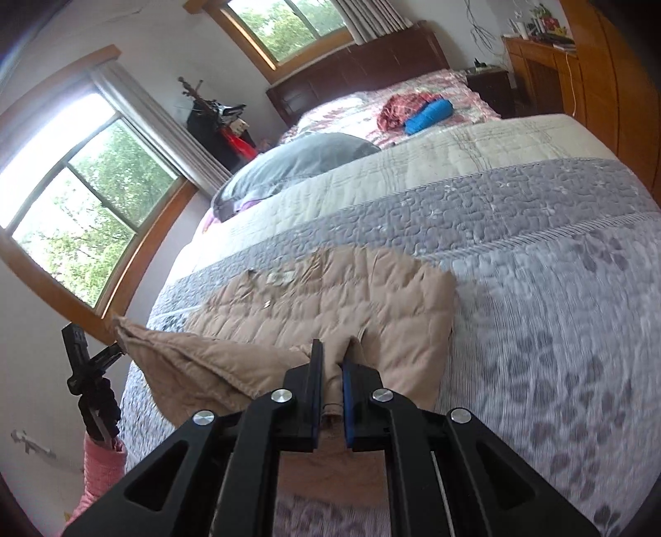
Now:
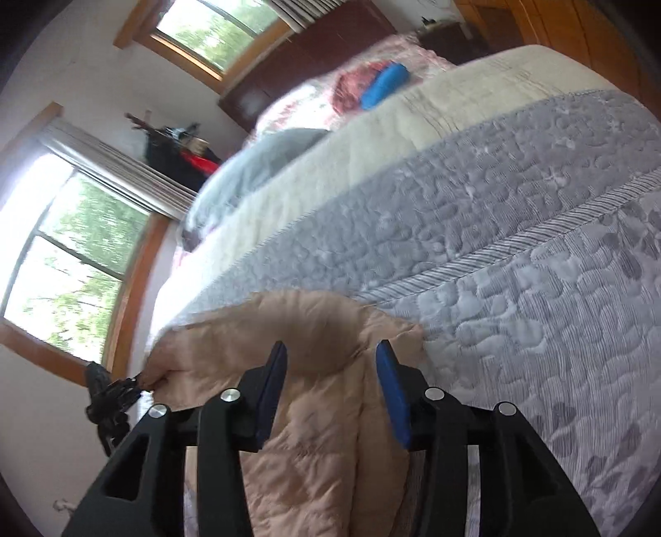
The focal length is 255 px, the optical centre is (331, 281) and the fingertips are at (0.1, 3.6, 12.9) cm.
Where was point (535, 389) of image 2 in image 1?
[525, 321]
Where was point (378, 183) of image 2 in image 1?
[430, 190]
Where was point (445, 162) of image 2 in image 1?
[479, 187]
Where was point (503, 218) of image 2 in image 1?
[511, 225]
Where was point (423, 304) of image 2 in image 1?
[456, 266]
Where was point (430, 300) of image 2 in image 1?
[461, 264]
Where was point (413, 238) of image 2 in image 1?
[453, 228]
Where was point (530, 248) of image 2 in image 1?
[525, 244]
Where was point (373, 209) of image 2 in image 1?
[426, 206]
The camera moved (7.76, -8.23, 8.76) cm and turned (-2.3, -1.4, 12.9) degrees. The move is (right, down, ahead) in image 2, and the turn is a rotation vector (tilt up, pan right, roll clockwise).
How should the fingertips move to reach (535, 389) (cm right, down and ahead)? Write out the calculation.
Same point in image 1: (525, 321)
Lens distortion: too large to triangulate
Depth ≈ 11.1 cm
Right of the camera ≈ 12.9 cm
Down from the camera ≈ 6.8 cm
From the fingertips = (right, down, depth) - fingertips = (12.9, 6.8, 11.1) - (0.1, 3.6, 12.9) = (12.8, 3.2, -1.8) cm
If I closed now, would that point be between the fingertips? no
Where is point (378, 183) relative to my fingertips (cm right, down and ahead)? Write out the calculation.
Same point in image 1: (430, 190)
Lens distortion: too large to triangulate
Depth ≈ 27.7 cm
Right of the camera ≈ 5.5 cm
Down from the camera ≈ -11.4 cm
From the fingertips = (right, down, depth) - fingertips = (5.5, -11.4, 27.7) - (0.1, 3.6, 12.9) = (5.4, -15.0, 14.8) cm
If I closed now, would that point be between the fingertips? no
